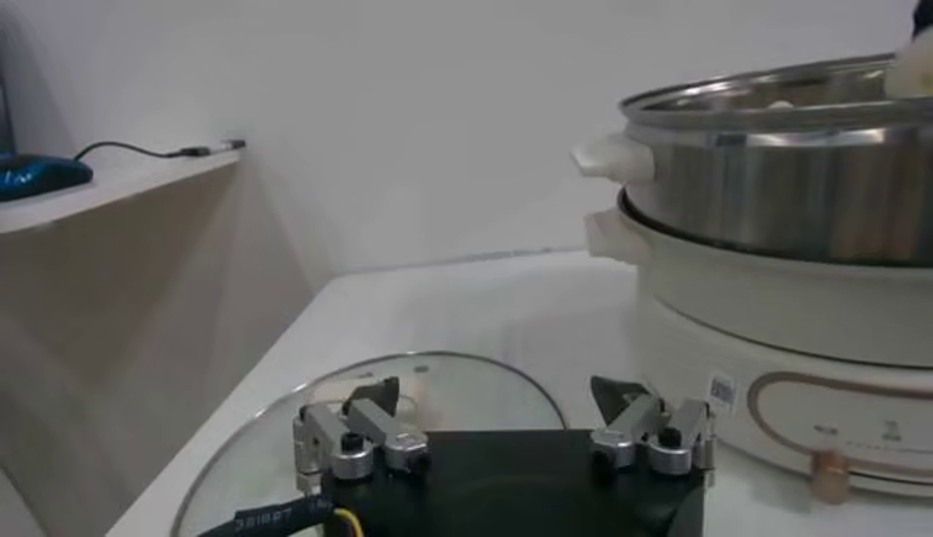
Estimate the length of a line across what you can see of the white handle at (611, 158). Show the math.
True span ≈ 5.2 cm
Edge pixels: (573, 158), (652, 158)
Span in the image = 652 − 573 = 79 px
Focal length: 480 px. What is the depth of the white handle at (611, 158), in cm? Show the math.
Distance = focal length × true span ÷ span in the image = 480 × 5.2 ÷ 79 = 31.6 cm
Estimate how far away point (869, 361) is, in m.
0.239
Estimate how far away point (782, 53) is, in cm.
57.0
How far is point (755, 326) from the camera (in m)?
0.269
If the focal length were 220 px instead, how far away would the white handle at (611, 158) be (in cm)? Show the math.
Distance = focal length × true span ÷ span in the image = 220 × 5.2 ÷ 79 = 14.5 cm
